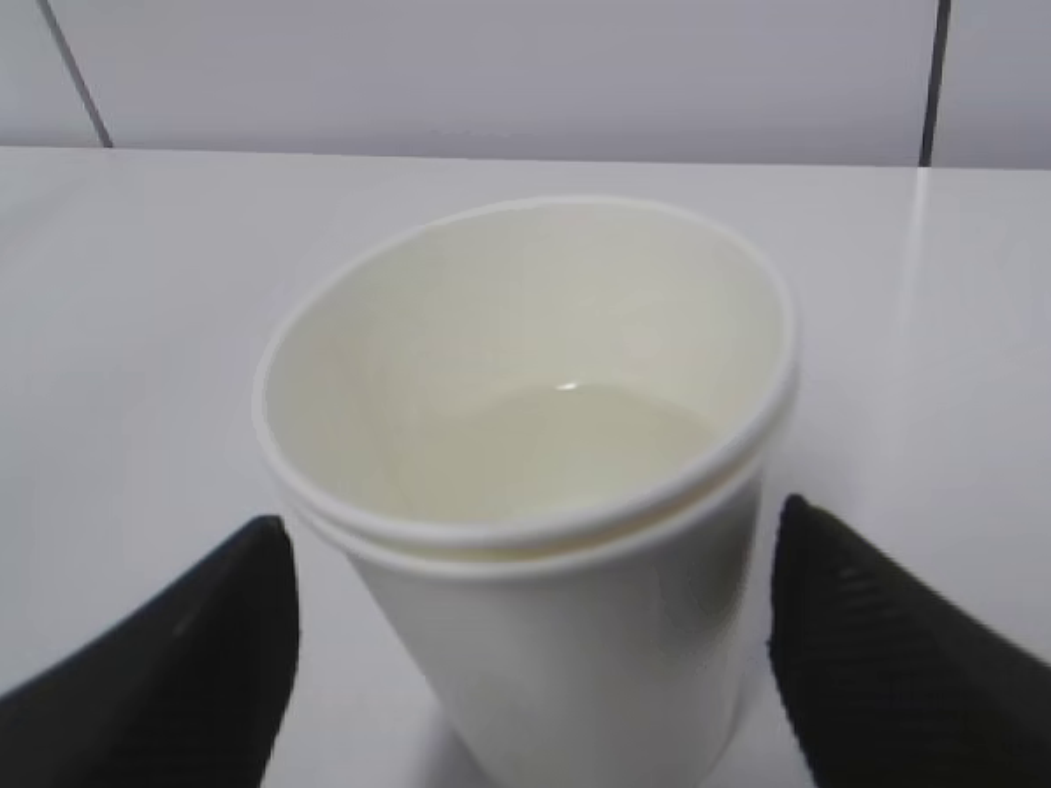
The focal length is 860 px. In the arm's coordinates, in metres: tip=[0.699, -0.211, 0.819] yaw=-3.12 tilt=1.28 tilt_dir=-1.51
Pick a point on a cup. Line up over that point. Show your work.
Cup: pixel (528, 408)
Going straight down, the gripper lands at: (571, 766)
Offset right in the image ≈ -0.002 m
Offset up in the image ≈ 0.044 m
Image right, in the arm's axes = (cos(yaw), sin(yaw)) = (cos(-3.12), sin(-3.12)) = (-1.000, -0.022)
Image up, in the arm's axes = (-sin(yaw), cos(yaw)) = (0.022, -1.000)
Move = offset right × image right + offset up × image up = -0.002 × (-1.000, -0.022) + 0.044 × (0.022, -1.000) = (0.003, -0.044) m
New position = tip + move = (0.699, -0.211) + (0.003, -0.044) = (0.702, -0.255) m
Length of the move = √(0.003² + (-0.044)²) = 0.044 m
Already lined up (within 0.02 m)? 0.044 ≥ 0.02, so no
